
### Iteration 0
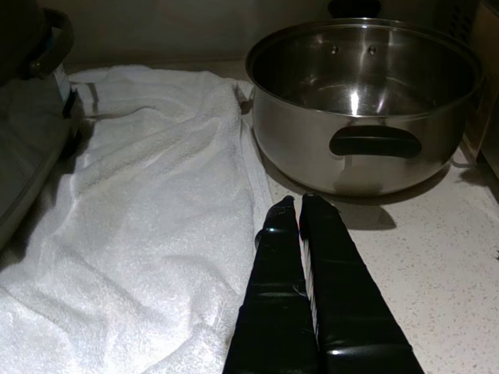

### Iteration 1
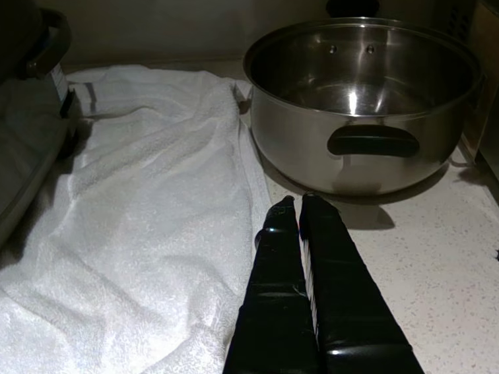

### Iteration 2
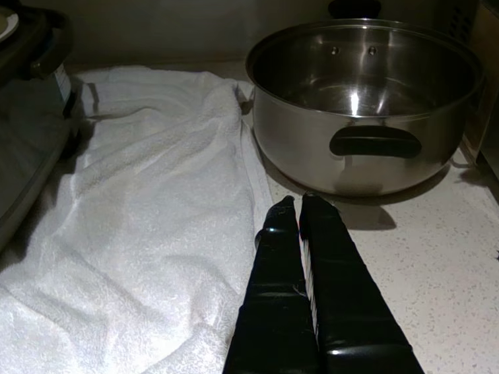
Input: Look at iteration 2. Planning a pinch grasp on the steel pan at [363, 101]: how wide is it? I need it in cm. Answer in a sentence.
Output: The steel pan at [363, 101] is roughly 21.0 centimeters across.
